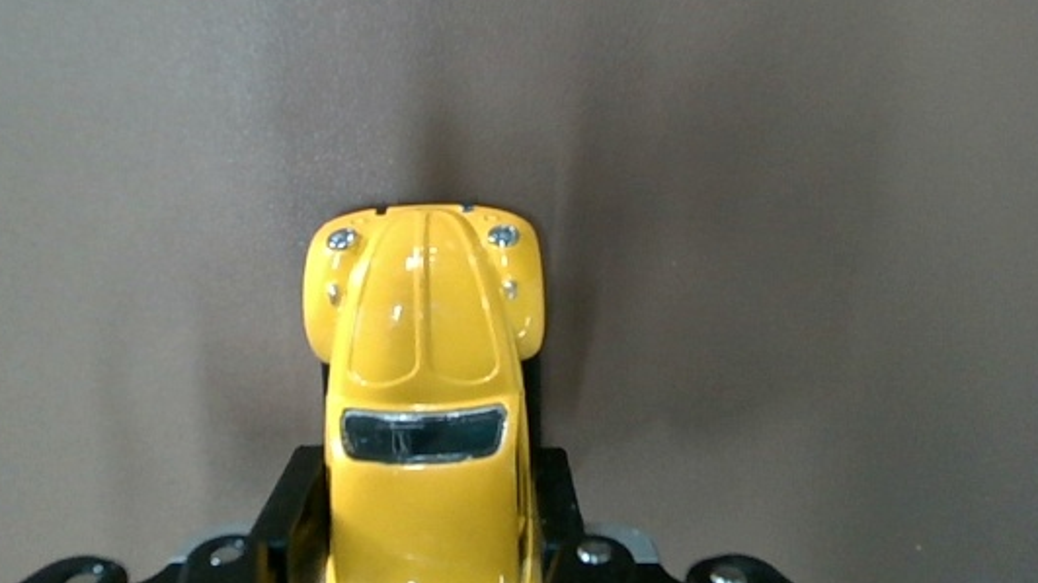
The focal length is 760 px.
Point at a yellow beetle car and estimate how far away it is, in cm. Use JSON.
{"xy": [418, 408], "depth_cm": 13.6}
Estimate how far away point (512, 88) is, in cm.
16.0
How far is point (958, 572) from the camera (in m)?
0.176
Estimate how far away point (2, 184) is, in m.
0.162
